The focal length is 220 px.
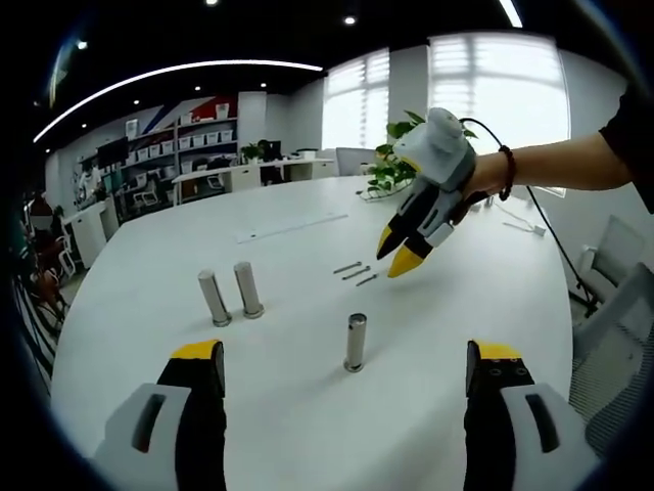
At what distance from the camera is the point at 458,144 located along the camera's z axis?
0.172 m

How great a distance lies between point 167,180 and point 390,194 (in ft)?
16.248

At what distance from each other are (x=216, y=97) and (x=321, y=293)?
584.9cm

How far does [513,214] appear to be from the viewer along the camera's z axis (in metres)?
0.759

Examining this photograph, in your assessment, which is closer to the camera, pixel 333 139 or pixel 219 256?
pixel 219 256

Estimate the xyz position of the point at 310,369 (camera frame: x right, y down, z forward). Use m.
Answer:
(-0.027, 0.110, 0.173)

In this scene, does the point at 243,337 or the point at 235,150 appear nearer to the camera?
the point at 243,337

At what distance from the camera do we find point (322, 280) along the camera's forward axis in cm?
30.2

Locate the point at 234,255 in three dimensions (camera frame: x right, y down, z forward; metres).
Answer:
(-0.192, 0.012, 0.360)

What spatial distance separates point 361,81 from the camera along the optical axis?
2.905 metres

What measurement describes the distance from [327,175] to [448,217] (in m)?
3.292

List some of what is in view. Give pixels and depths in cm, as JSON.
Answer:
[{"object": "cotter pins", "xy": [357, 273], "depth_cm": 32.1}, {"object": "lone pin", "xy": [355, 341], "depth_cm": 15.6}]

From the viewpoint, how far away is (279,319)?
0.230 m

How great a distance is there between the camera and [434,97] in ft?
6.692

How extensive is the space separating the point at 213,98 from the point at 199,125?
2.685 ft

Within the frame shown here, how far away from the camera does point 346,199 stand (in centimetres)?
73.5

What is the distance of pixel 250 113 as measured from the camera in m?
4.264

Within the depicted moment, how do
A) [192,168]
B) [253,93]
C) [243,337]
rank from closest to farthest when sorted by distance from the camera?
[243,337] < [192,168] < [253,93]
